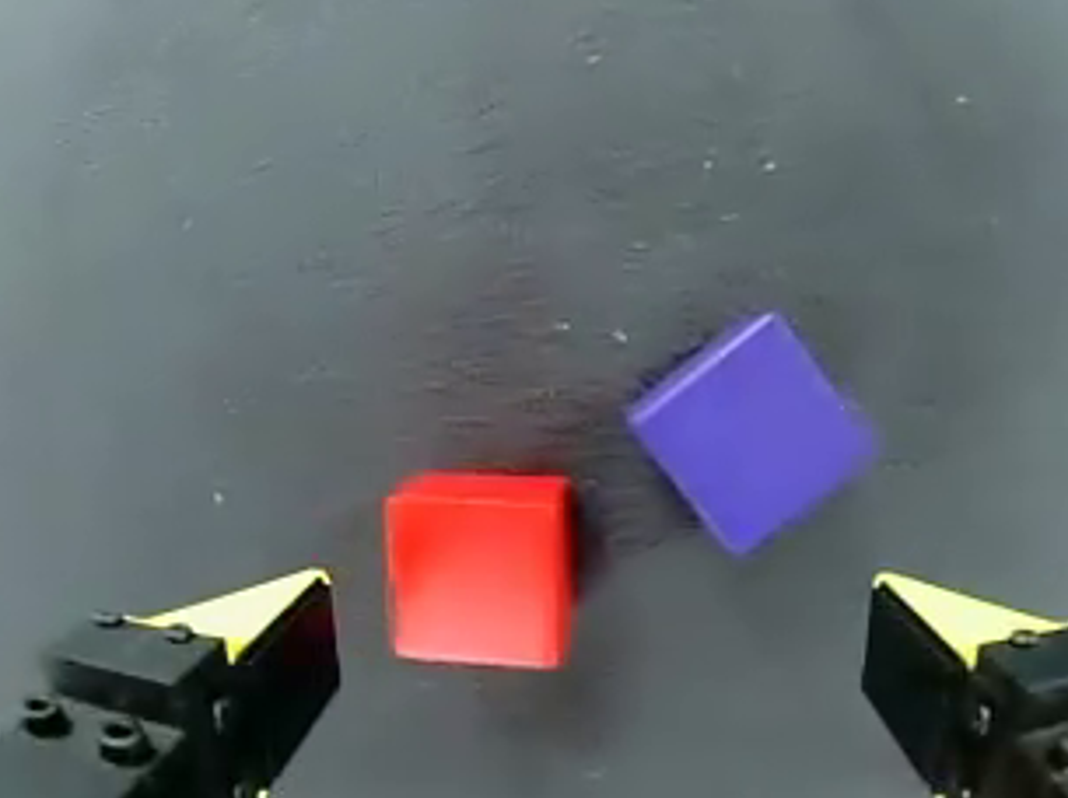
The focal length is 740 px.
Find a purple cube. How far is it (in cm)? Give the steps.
Position in the image: (754, 432)
Endpoints: (694, 358), (810, 507)
Size in pixels = √((810 - 694)² + (507 - 358)²) = 189 px
True size ≈ 3.2 cm
Depth = focal length · true size / size in pixels = 740 · 3.2 / 189 = 12.5 cm
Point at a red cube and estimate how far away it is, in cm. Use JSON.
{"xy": [477, 565], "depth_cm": 12.1}
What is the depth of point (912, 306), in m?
0.15
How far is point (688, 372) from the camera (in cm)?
12.2
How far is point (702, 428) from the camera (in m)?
0.12
